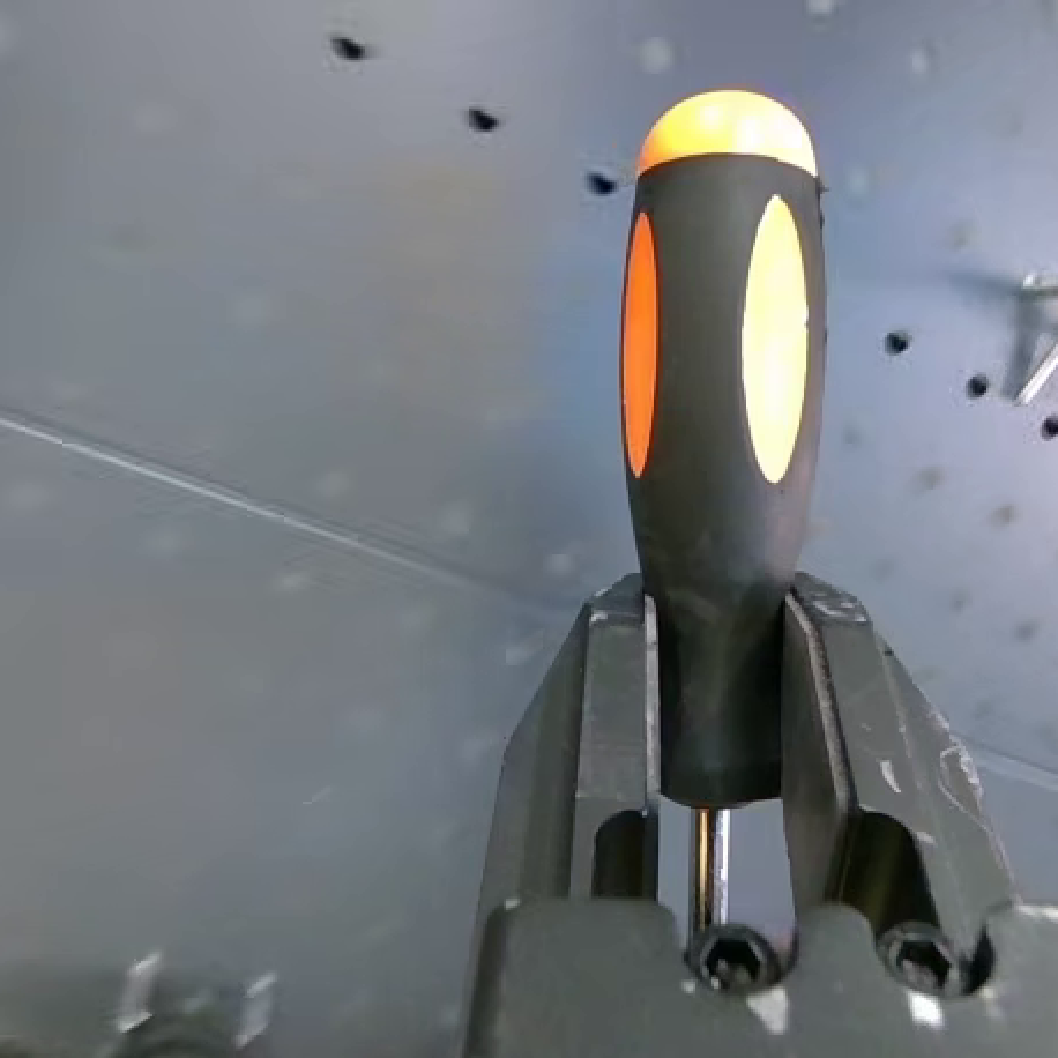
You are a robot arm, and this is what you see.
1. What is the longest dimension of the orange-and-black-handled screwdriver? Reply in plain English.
It's 8.7 centimeters long.
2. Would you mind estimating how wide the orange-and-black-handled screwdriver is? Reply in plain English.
I'd put it at 2.4 centimeters.
